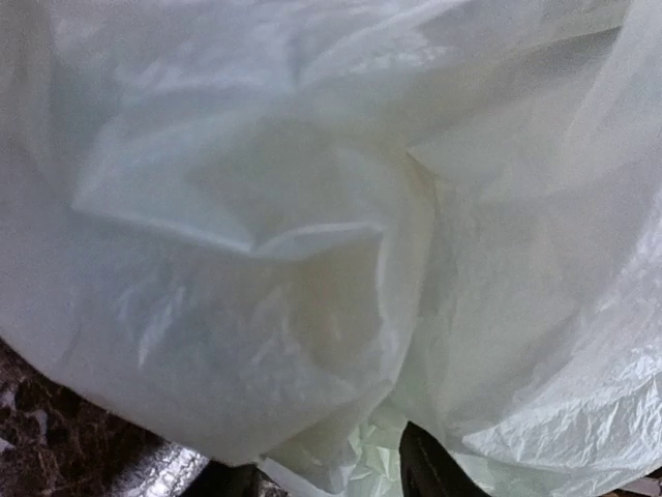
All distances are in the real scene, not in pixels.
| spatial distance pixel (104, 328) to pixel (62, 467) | 2.0 in. |
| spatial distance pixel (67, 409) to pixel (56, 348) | 0.8 in. |
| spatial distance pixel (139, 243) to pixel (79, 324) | 1.2 in. |
